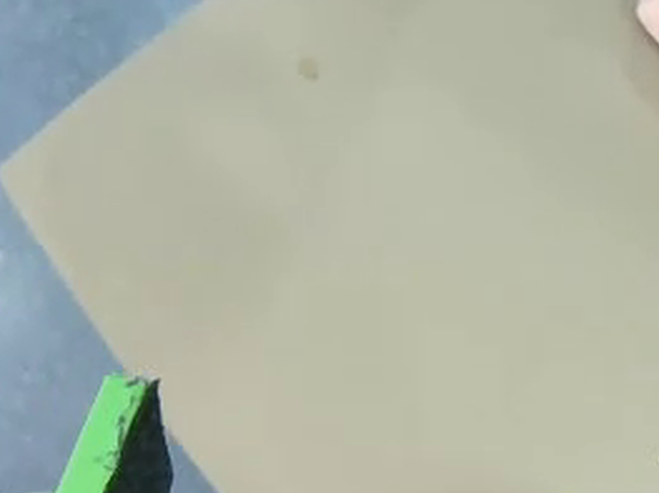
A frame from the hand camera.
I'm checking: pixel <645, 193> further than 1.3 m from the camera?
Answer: No
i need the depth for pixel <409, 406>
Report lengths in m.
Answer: 0.677 m
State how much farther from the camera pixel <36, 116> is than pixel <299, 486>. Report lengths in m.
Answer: 0.980 m
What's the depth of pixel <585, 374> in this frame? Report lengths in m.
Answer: 0.667 m
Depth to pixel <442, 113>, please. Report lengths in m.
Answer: 0.693 m
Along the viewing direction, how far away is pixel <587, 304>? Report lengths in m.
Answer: 0.670 m
